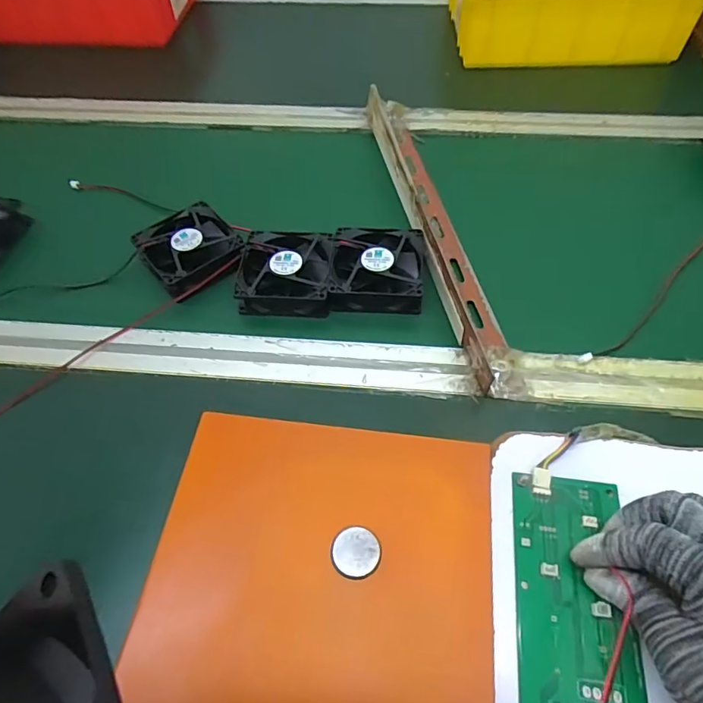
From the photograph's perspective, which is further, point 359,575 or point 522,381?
point 522,381

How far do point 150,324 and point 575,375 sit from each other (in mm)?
352

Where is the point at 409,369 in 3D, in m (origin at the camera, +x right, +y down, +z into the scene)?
(0.046, 0.014, 0.391)

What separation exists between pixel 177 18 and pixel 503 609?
0.83 m

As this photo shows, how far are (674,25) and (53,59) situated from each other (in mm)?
765

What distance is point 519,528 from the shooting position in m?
0.30

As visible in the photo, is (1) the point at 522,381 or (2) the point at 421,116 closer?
(1) the point at 522,381

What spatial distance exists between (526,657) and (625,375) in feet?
0.72

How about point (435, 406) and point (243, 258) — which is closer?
point (435, 406)

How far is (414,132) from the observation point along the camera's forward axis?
562 mm

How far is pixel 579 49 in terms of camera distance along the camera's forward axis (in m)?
0.61

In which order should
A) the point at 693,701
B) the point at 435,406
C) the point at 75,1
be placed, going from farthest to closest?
the point at 75,1 > the point at 435,406 > the point at 693,701

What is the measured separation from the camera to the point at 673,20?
1.918 feet

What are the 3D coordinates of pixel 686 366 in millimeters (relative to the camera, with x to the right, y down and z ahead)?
(261, 12, 384)

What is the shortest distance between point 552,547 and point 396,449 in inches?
4.49

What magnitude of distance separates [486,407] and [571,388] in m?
0.07

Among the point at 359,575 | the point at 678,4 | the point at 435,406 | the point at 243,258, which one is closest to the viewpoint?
the point at 359,575

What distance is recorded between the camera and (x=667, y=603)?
0.824 feet

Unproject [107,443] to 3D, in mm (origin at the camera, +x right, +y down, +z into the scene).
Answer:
(-203, 76, 411)

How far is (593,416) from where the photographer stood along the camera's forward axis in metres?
0.37

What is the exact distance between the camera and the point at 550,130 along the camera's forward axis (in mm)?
565

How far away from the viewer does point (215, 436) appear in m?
0.34

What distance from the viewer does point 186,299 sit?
0.44m
